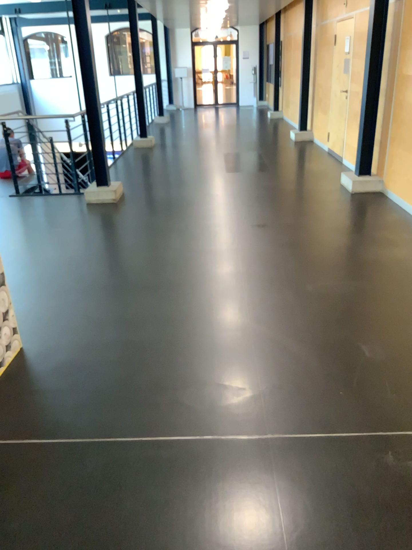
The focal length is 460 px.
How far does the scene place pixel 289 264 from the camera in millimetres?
3779

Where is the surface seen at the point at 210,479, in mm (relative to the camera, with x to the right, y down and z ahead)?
(21, 838, 1840)

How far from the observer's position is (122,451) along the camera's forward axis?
1997 mm

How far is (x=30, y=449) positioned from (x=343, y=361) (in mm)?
1636

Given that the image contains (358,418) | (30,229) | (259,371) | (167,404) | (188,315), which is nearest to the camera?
(358,418)

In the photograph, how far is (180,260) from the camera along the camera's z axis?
3951mm

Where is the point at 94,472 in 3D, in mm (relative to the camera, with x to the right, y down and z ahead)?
(-455, 837, 1896)

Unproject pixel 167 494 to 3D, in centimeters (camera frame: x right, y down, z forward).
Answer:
(-15, 87, 178)

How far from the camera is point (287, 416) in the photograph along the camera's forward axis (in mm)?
2148

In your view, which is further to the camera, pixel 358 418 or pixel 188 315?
pixel 188 315

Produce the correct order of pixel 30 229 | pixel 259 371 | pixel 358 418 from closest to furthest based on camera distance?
1. pixel 358 418
2. pixel 259 371
3. pixel 30 229

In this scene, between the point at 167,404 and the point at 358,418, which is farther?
the point at 167,404

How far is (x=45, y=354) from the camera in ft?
8.89

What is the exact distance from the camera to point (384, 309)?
302cm

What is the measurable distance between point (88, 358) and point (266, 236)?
7.54 ft

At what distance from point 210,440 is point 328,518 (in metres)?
0.57

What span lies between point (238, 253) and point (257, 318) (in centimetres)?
112

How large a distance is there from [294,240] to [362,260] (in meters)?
0.70

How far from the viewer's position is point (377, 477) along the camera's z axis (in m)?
1.82

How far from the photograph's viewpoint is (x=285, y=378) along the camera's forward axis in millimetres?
2418

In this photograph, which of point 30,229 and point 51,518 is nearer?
point 51,518

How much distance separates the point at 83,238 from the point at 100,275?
3.11 feet

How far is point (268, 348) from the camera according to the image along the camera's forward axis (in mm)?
2684
